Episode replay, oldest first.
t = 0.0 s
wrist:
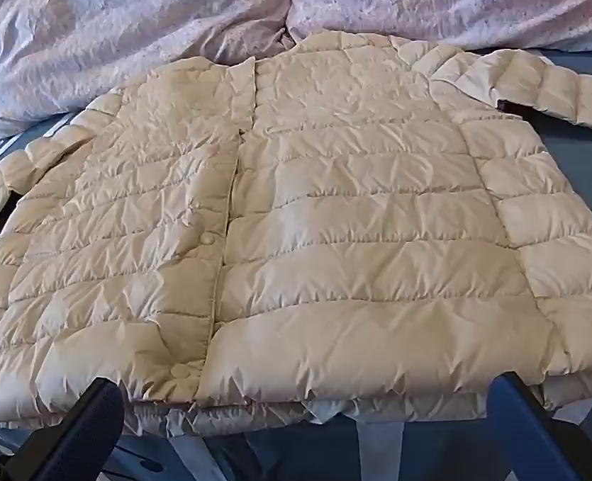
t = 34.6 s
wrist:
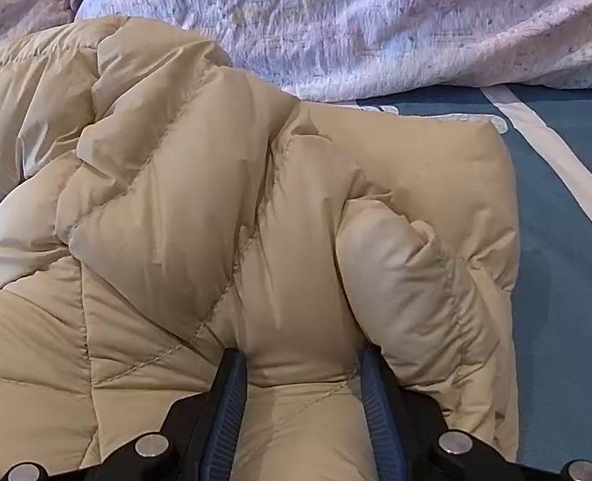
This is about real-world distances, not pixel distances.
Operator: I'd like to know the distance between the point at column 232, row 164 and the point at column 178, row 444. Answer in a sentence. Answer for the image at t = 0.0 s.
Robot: Taking depth into account, the point at column 232, row 164 and the point at column 178, row 444 are 8.5 inches apart.
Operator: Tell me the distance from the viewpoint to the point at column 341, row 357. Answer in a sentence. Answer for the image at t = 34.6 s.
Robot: Looking through the camera, the point at column 341, row 357 is about 4.3 inches away.
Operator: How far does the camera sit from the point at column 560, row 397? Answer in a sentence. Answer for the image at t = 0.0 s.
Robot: Looking through the camera, the point at column 560, row 397 is about 6.9 inches away.
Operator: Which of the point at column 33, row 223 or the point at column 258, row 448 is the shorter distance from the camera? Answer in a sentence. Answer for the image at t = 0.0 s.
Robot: Weighing the point at column 33, row 223 against the point at column 258, row 448 for camera distance, the nearer is the point at column 258, row 448.
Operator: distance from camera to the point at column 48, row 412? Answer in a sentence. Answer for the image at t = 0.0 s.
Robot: From the lens, the point at column 48, row 412 is about 8.8 inches away.
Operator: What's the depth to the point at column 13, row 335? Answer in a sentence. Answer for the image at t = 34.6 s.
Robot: The distance from the camera to the point at column 13, row 335 is 4.0 inches.
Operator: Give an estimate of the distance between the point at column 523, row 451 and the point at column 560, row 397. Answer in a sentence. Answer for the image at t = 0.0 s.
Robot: A straight line from the point at column 523, row 451 to the point at column 560, row 397 would be 4.9 inches long.
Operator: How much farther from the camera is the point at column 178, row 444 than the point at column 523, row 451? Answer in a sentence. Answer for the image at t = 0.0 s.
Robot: Seen from the camera, the point at column 178, row 444 lies further off than the point at column 523, row 451 by about 7.6 inches.
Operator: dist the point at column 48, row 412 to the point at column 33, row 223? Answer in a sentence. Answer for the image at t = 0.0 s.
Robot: Measured point to point, the point at column 48, row 412 and the point at column 33, row 223 are 8.8 inches apart.
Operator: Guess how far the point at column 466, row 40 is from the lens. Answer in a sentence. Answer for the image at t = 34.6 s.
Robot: Measured from the camera, the point at column 466, row 40 is 10.9 inches away.
